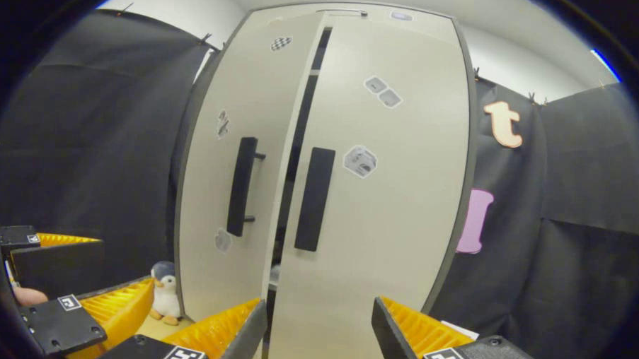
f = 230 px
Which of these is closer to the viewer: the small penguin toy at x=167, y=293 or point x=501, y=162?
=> small penguin toy at x=167, y=293
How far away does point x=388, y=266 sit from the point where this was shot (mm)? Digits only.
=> 273
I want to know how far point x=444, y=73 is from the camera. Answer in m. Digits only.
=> 0.281
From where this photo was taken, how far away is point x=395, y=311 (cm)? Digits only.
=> 10.9
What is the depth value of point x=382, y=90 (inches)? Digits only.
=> 11.5
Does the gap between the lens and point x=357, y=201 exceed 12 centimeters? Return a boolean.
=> True
